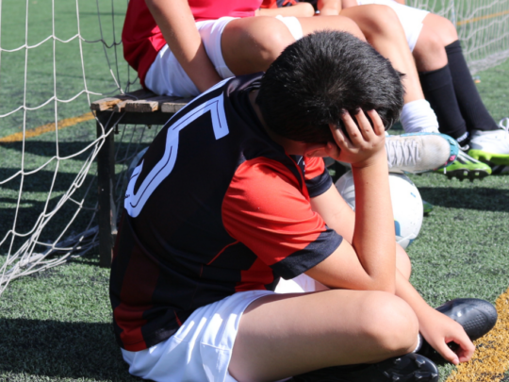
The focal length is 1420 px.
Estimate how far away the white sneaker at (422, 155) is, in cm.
518.7
